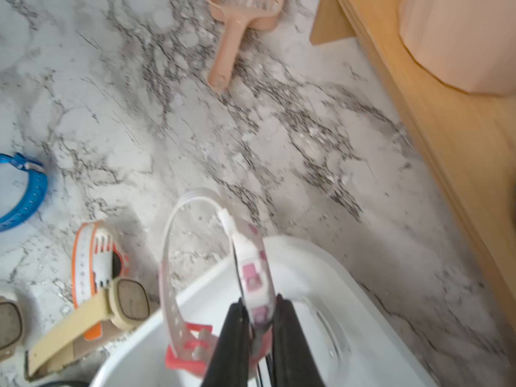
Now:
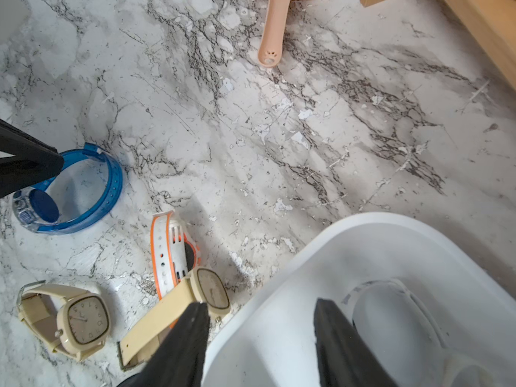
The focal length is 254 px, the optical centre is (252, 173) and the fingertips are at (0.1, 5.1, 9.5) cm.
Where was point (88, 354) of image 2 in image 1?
out of view
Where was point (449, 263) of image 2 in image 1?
[342, 291]
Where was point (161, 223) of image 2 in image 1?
[87, 232]
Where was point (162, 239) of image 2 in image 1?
[85, 248]
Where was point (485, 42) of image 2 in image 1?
[392, 95]
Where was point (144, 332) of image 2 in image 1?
[53, 342]
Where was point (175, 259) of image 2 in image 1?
[98, 268]
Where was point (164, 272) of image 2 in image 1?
[82, 281]
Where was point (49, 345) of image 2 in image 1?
out of view
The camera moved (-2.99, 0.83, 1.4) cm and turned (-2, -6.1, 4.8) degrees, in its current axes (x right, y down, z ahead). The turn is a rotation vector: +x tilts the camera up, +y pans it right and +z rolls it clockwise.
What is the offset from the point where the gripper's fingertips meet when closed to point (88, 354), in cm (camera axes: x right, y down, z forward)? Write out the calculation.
In image 1: out of view, so can't triangulate
Depth ≈ 17.2 cm
Right of the camera ≈ -11.2 cm
Down from the camera ≈ 11.5 cm
Offset = (right, down, depth) − fingertips = (-11.2, 11.5, 17.2) − (0.1, 5.1, 9.5) = (-11.3, 6.4, 7.7) cm
Is that point where the fingertips would close? no
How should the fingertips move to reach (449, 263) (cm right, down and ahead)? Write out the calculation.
In image 1: (342, 291)
Lens distortion: small
Corrected for the turn = (342, 291) rotated by (2, 6.1, -4.8) degrees = (382, 276)
Shift in x = 382 − 449 = -67 px
Pixels from centre = 382 − 252 = 130 px
Depth = (focal length × move right − pixels from centre × move ahead) ÷ shift = (254 × (-2.99) − 130 × 1.4) ÷ (-67) = (-759.46 − 182) ÷ (-67) = -941.46 ÷ (-67) = 14.1 cm
Right of the camera ≈ 10.9 cm
Down from the camera ≈ 4.7 cm
Offset = (right, down, depth) − fingertips = (10.9, 4.7, 14.1) − (0.1, 5.1, 9.5) = (10.8, -0.4, 4.6) cm
Is that point where the fingertips would close? no
